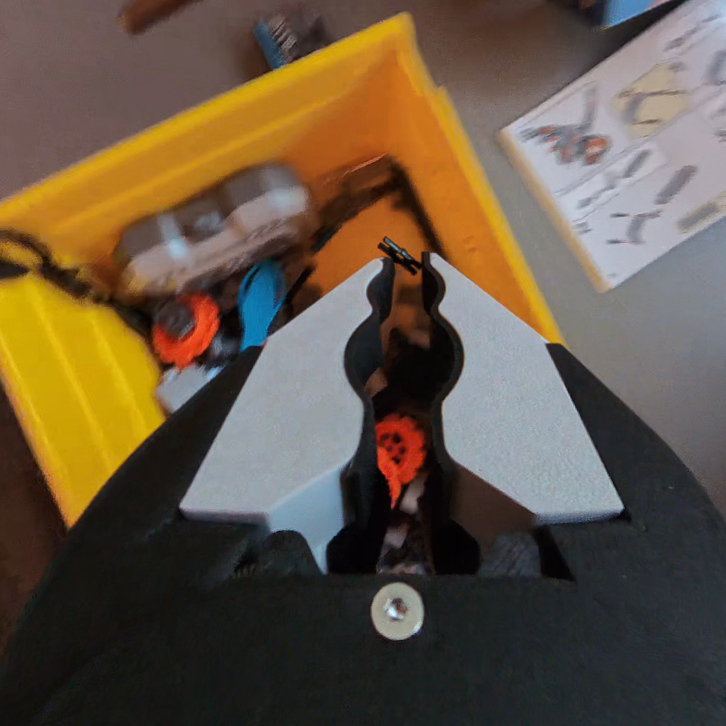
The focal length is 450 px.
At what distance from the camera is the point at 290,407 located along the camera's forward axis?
8.5 cm

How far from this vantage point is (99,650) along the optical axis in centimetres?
5.9

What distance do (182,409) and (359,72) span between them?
0.576 ft

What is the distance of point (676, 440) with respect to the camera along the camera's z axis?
277 mm

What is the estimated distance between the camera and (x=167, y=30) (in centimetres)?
27.7

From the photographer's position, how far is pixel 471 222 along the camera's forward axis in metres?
0.196

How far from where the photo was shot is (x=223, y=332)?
0.284 m

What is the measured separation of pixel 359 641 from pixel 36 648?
0.123 feet

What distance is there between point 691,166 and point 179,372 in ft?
1.105

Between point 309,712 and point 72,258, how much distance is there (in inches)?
10.46

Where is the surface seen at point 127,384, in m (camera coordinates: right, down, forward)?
(-0.124, 0.007, 0.258)

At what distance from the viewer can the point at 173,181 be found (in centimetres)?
21.8

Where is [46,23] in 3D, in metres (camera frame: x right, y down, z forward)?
(-0.205, -0.224, 0.285)

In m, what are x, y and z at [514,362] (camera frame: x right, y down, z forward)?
(0.031, -0.001, 0.089)

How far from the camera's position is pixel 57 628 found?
0.203 feet

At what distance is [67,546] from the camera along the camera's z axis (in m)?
0.069
